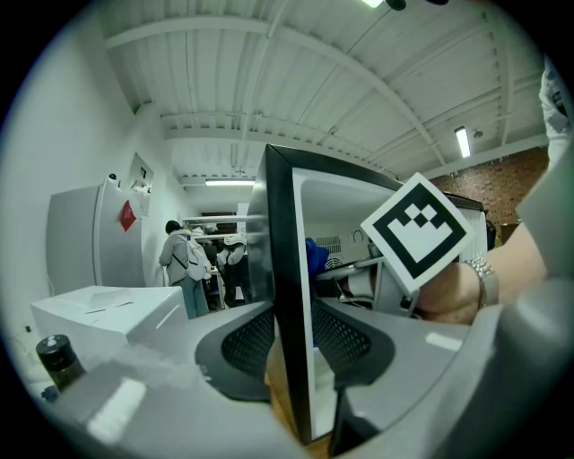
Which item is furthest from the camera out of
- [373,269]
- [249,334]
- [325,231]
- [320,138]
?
[320,138]

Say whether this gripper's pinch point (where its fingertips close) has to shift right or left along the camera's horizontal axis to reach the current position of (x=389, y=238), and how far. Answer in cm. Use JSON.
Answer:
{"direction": "right", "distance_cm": 6.1}

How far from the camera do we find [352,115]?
1.536m

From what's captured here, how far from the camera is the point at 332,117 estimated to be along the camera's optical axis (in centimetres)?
163.0

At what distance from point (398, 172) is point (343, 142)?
230.8 centimetres

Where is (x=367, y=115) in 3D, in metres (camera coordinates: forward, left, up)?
(1.486, -1.114, 1.764)

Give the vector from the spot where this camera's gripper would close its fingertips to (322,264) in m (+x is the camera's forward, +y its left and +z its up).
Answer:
(0.065, -0.031, 0.012)

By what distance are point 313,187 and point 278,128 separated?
2380 mm

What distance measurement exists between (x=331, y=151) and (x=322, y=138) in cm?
40.2

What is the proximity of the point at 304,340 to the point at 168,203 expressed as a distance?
119.94 inches

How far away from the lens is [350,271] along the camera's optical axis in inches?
4.81

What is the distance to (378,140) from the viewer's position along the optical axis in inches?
79.85

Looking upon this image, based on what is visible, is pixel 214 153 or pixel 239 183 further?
pixel 239 183

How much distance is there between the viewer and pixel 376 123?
161.3 cm

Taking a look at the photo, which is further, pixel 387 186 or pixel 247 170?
pixel 247 170

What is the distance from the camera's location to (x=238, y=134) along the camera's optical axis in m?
1.761

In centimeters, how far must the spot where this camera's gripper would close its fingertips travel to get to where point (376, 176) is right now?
17.0

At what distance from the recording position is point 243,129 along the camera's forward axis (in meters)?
1.649

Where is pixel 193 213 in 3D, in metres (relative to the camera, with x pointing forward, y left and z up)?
(3.503, 2.970, 0.571)

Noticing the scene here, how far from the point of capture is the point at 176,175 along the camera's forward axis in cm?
235.0

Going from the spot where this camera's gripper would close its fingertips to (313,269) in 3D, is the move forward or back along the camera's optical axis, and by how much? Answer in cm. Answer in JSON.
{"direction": "forward", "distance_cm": 6.0}

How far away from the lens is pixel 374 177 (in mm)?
152

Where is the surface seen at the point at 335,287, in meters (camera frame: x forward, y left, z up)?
(0.137, -0.047, -0.059)

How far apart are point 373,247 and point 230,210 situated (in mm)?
4332

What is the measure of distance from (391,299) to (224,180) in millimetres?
3084

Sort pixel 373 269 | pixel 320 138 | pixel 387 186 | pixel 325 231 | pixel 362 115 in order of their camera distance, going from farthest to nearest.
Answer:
pixel 320 138
pixel 362 115
pixel 325 231
pixel 387 186
pixel 373 269

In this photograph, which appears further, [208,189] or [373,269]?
[208,189]
